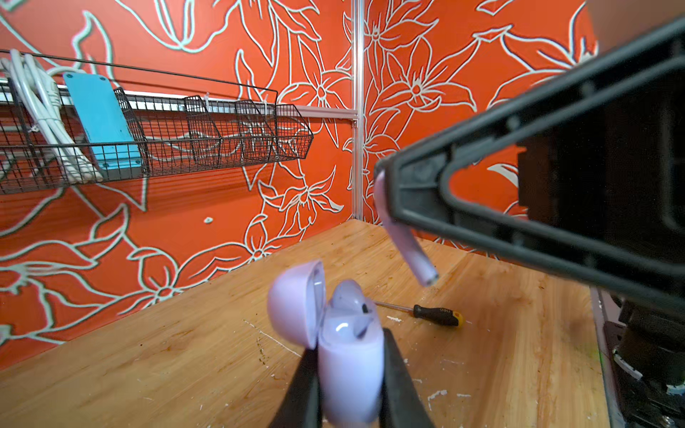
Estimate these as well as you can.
[INFO] the surface at (281, 76) distance from the surface at (65, 33): 40.9 centimeters
[INFO] the surface at (487, 72) z-depth: 66.1 centimeters
[INFO] est. distance the surface at (439, 40) to the surface at (275, 388): 88.9 centimeters
[INFO] closest to lens, the surface at (275, 388) or the surface at (106, 330): The surface at (275, 388)
[INFO] the surface at (281, 76) distance to camera: 68.5 centimeters
[INFO] estimated depth of the surface at (65, 33): 38.6 centimeters
[INFO] the surface at (528, 189) depth estimate: 9.5 centimeters
[INFO] estimated depth of the surface at (439, 40): 72.3 centimeters
